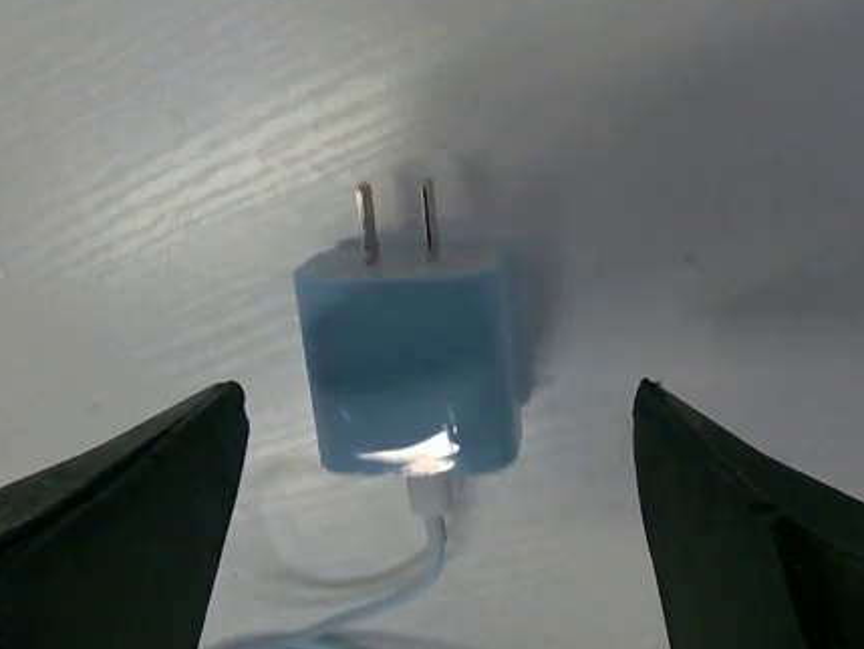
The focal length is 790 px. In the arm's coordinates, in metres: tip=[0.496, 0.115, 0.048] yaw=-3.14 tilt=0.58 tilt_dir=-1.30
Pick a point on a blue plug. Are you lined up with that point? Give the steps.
Blue plug: pixel (403, 355)
Going straight down, the gripper lands at: (435, 404)
Error right in the image ≈ -0.006 m
Error up in the image ≈ 0.010 m
Image right, in the arm's axes = (cos(yaw), sin(yaw)) = (cos(-3.14), sin(-3.14)) = (-1.000, -0.002)
Image up, in the arm's axes = (-sin(yaw), cos(yaw)) = (0.002, -1.000)
Move = error right × image right + error up × image up = -0.006 × (-1.000, -0.002) + 0.010 × (0.002, -1.000) = (0.006, -0.010) m
New position = tip + move = (0.496, 0.115) + (0.006, -0.010) = (0.502, 0.105) m
Distance to move = √(0.006² + (-0.010)²) = 0.012 m
Lined up (within 0.02 m)? 0.012 < 0.02, so yes
